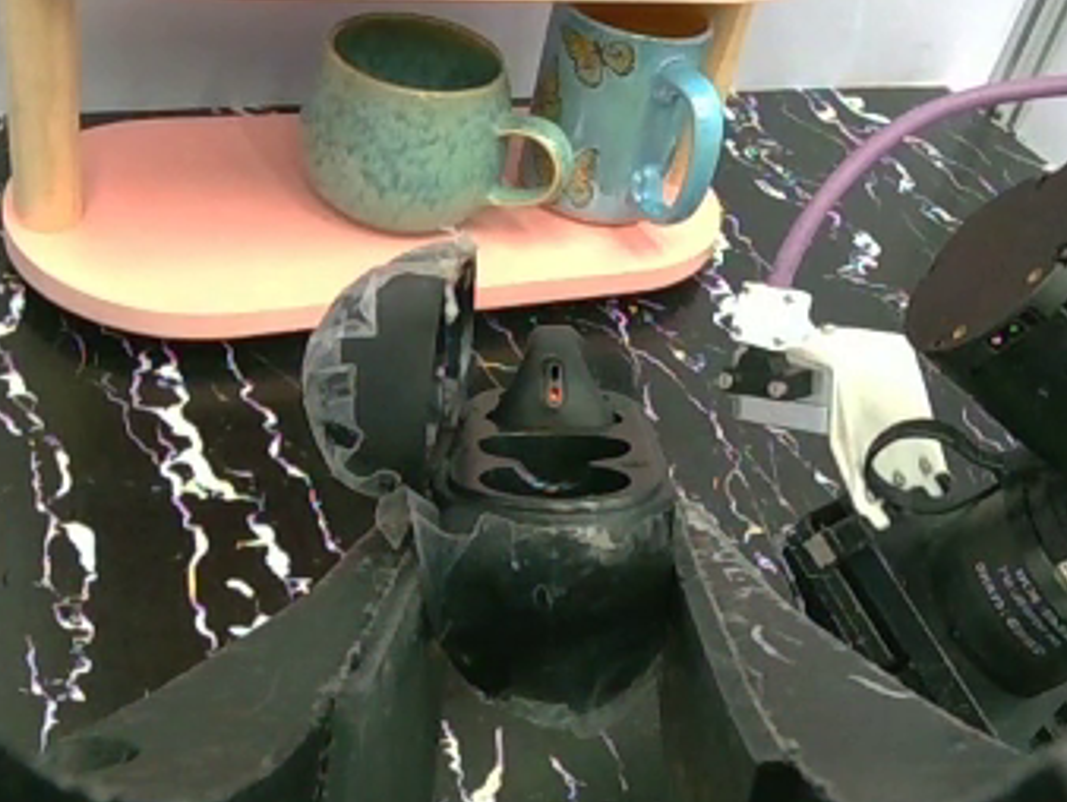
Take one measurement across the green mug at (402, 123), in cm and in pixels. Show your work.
Actual span ≈ 12.6 cm
Edges: (301, 123), (554, 123)
Span in the image = 554 - 301 = 253 px
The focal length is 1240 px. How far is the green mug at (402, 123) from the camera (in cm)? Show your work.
Distance from the camera = focal length × actual span / span in the image = 1240 × 12.6 / 253 = 61.8 cm
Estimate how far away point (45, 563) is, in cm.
46.6
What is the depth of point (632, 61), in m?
0.622
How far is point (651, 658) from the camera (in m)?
0.102
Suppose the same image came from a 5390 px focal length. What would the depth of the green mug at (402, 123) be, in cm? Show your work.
Distance from the camera = focal length × actual span / span in the image = 5390 × 12.6 / 253 = 268.4 cm
